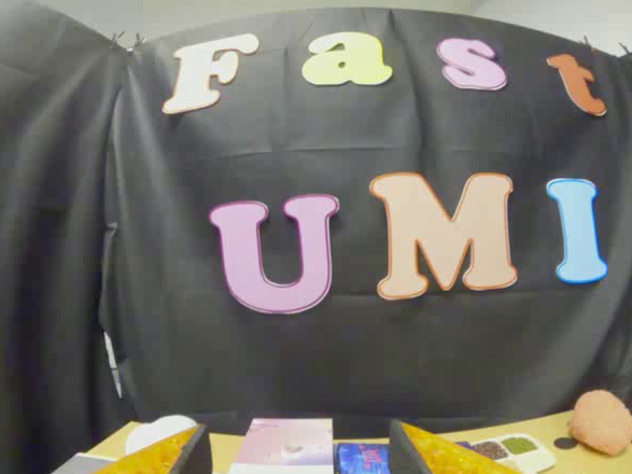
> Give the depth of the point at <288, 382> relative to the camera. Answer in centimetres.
78.8 centimeters
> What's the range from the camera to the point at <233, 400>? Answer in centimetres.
79.5 centimeters
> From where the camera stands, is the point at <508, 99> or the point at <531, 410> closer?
the point at <531, 410>
